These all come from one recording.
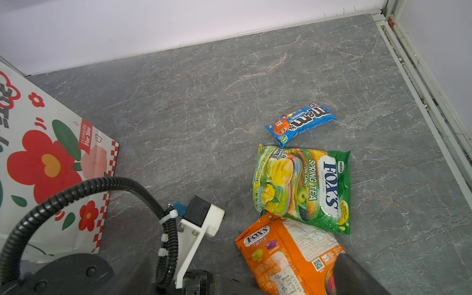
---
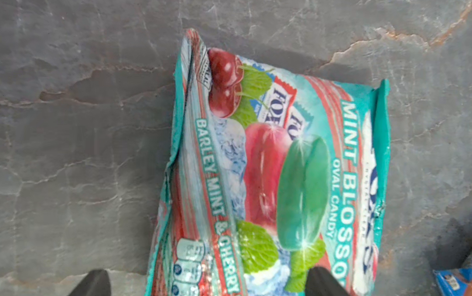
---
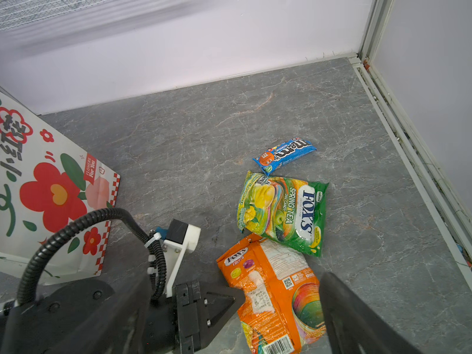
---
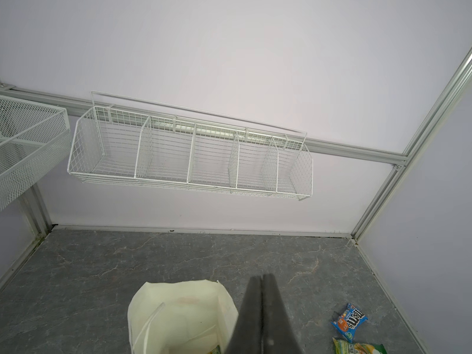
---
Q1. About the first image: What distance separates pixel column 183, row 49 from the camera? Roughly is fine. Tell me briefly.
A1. Looks like 62cm.

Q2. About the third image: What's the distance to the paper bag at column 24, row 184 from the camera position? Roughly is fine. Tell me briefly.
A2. Approximately 27cm.

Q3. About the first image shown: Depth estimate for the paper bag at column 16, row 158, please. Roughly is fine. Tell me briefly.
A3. Depth: 28cm.

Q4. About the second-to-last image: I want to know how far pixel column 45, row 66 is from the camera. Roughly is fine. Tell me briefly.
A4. It's 61cm away.

